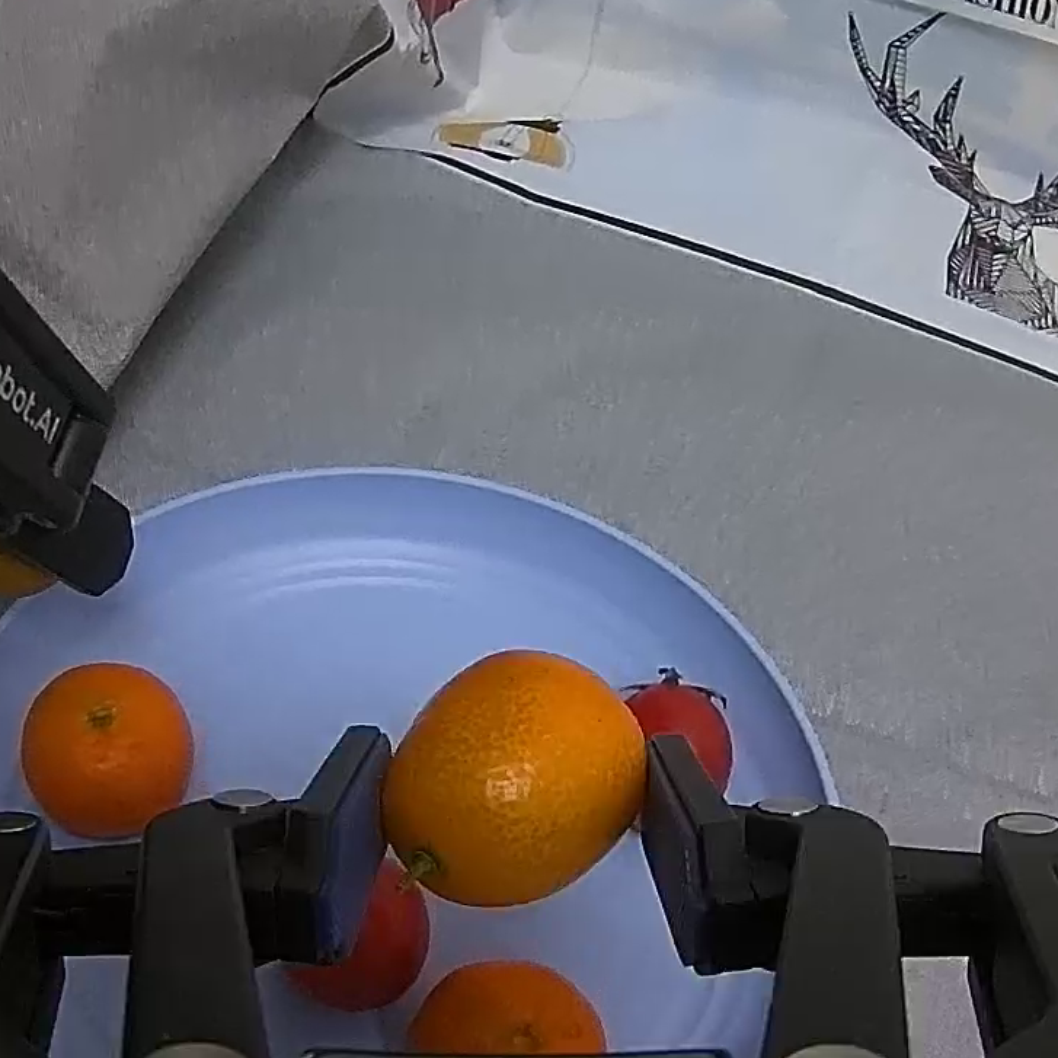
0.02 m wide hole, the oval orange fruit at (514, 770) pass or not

no

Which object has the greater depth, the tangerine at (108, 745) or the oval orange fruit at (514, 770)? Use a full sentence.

Of the tangerine at (108, 745) and the oval orange fruit at (514, 770), the one sitting further away is the tangerine.

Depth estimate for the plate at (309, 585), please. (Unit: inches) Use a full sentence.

The estimated depth of the plate at (309, 585) from the camera is 10.6 in.

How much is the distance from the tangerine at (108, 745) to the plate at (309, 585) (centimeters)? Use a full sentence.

The distance from the tangerine at (108, 745) to the plate at (309, 585) is 7.7 cm.

